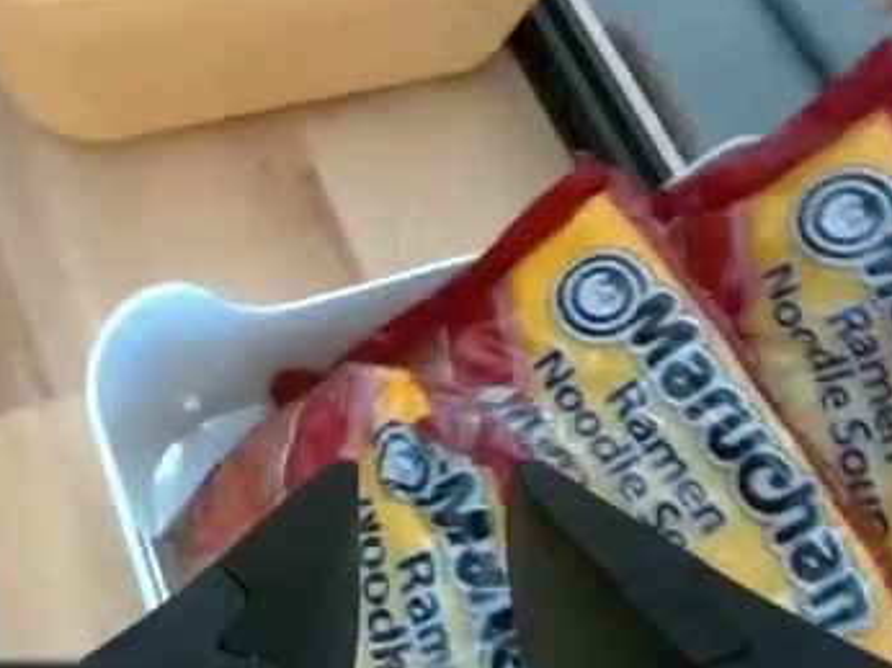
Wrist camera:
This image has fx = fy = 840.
the white bin seen at column 155, row 390 offset left or right	Left by 5.8 centimeters
depth at the white bin seen at column 155, row 390	19.6 centimeters
